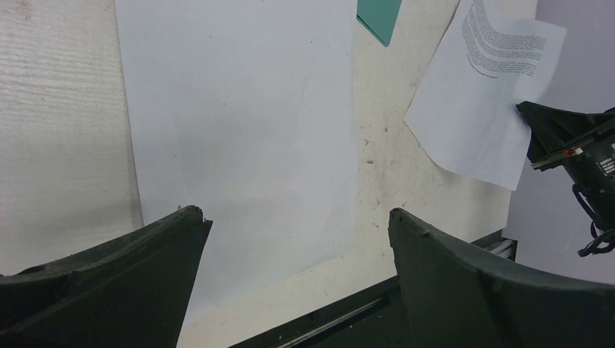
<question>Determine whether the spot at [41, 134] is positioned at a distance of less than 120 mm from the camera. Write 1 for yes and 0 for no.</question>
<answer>0</answer>
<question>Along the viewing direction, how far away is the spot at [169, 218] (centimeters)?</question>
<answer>Approx. 12.2 cm</answer>
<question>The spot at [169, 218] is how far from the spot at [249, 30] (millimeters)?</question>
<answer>Approx. 174 mm</answer>
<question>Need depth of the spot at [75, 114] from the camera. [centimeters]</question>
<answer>Approx. 17.8 cm</answer>
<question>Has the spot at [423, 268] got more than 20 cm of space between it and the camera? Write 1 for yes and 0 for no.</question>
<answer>0</answer>
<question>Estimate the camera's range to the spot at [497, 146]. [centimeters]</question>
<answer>Approx. 44.7 cm</answer>
